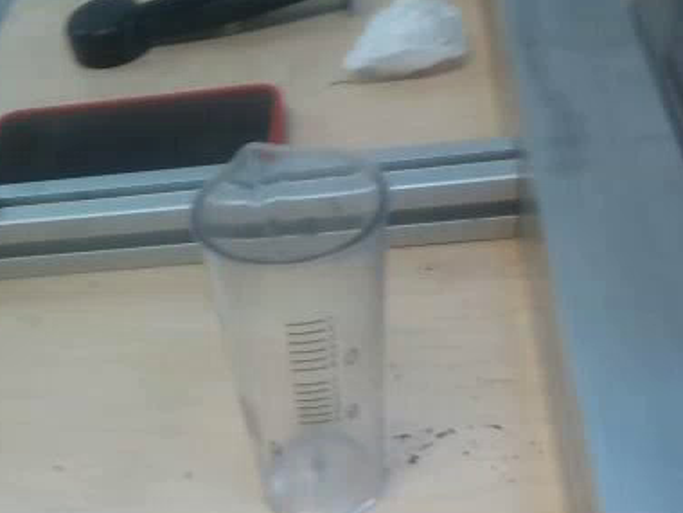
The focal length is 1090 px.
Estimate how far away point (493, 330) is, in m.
0.395
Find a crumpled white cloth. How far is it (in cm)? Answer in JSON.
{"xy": [410, 36], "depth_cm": 51.5}
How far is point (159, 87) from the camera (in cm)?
56.2
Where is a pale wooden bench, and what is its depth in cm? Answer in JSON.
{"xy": [49, 503], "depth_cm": 37.4}
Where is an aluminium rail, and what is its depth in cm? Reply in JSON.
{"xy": [31, 231], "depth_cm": 45.4}
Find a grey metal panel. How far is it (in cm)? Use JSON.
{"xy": [606, 247], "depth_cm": 34.5}
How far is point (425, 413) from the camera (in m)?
0.373
